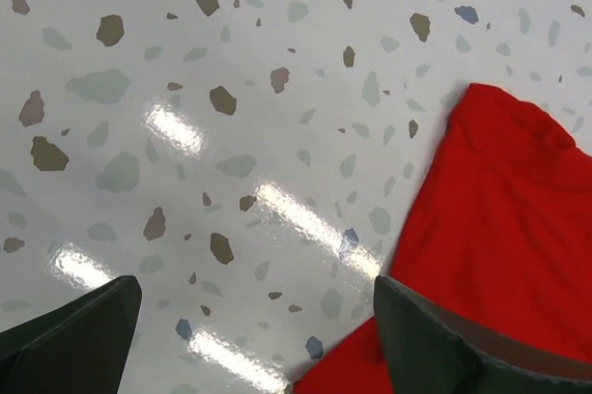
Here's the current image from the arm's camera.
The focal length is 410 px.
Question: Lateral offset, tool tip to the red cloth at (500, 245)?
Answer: 0.171 m to the right

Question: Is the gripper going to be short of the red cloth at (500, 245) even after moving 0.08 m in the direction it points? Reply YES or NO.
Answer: YES

